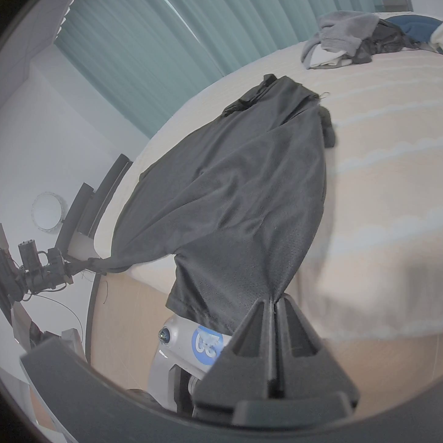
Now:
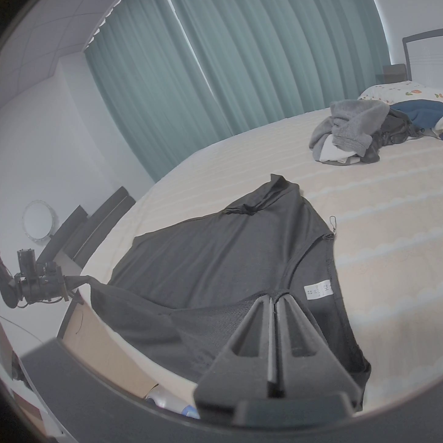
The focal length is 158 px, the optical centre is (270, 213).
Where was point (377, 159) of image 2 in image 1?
[369, 60]
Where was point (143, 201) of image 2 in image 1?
[142, 153]
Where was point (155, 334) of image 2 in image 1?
[155, 230]
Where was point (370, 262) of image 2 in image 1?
[361, 119]
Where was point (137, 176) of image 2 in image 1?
[134, 139]
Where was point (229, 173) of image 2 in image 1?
[223, 99]
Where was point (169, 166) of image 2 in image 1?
[164, 122]
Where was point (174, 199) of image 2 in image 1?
[172, 136]
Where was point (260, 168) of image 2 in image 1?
[253, 86]
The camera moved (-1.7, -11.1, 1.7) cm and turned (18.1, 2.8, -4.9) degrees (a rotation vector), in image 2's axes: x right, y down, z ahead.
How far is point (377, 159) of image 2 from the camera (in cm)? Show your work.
Same point in image 1: (369, 60)
Lens distortion: too large to triangulate
Depth by eye ~ 32.0 cm
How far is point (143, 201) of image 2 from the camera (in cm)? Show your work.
Same point in image 1: (142, 153)
Lens distortion: too large to triangulate
Depth by eye ~ 86.1 cm
